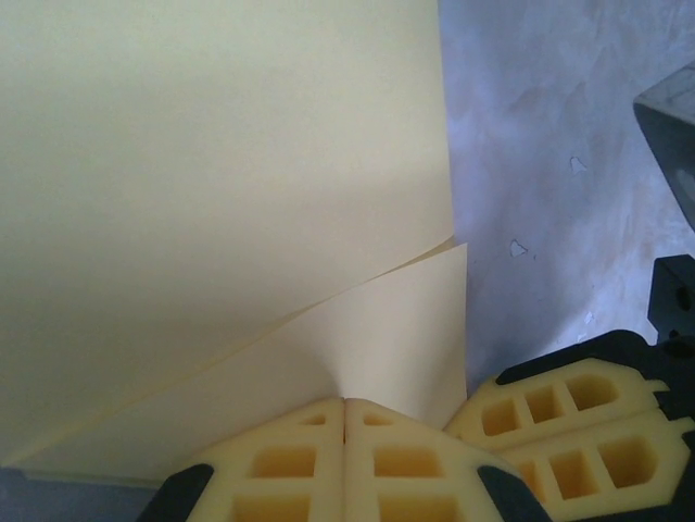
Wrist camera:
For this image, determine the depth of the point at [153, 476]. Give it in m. About 0.069 meters
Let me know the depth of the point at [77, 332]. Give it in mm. About 59 millimeters
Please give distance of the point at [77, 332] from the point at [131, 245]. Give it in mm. About 14 millimeters
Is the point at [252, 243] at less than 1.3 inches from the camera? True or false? False
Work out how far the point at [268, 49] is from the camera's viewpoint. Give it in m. About 0.074 meters
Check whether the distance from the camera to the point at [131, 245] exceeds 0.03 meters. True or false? True
